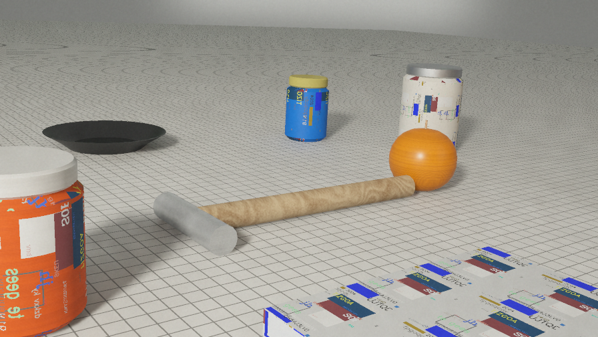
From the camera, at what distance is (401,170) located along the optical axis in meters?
0.757

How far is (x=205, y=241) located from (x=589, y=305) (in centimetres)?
29.3

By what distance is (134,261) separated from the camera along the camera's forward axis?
52.9 centimetres

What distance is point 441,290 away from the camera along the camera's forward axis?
1.499 feet

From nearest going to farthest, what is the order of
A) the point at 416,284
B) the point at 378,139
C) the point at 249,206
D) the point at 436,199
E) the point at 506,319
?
the point at 506,319, the point at 416,284, the point at 249,206, the point at 436,199, the point at 378,139

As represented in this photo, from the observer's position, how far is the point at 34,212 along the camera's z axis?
381 millimetres

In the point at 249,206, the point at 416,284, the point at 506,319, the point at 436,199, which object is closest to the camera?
the point at 506,319

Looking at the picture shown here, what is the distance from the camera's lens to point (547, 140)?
1148mm

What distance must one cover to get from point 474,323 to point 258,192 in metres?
0.369

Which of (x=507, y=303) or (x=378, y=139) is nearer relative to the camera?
(x=507, y=303)

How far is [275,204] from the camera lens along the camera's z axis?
630 mm

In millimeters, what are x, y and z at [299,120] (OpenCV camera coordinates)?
(1, -74, 1013)

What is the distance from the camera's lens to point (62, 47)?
2.549 m

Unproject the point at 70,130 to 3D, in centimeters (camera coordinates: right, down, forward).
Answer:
(-32.8, -5.4, 94.7)

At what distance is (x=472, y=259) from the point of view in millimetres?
518

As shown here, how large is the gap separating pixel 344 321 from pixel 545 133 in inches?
36.53

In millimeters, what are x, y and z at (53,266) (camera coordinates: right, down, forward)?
(-148, 59, 397)

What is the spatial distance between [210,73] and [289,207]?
132.1 centimetres

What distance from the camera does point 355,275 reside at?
52.4 centimetres

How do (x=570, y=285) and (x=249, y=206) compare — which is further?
(x=249, y=206)

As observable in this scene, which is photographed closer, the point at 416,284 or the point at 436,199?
the point at 416,284

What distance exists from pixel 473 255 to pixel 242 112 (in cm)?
79.8
